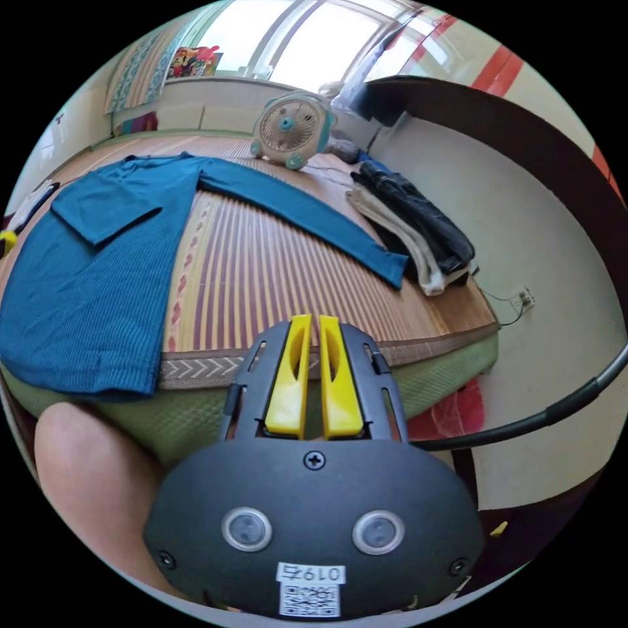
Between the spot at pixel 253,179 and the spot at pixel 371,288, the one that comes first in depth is the spot at pixel 371,288.
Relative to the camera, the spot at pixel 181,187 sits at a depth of 11 inches.
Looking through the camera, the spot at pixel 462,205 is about 31 inches away.
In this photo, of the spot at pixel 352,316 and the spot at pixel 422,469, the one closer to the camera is the spot at pixel 422,469.
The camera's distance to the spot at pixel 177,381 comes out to 5 inches.
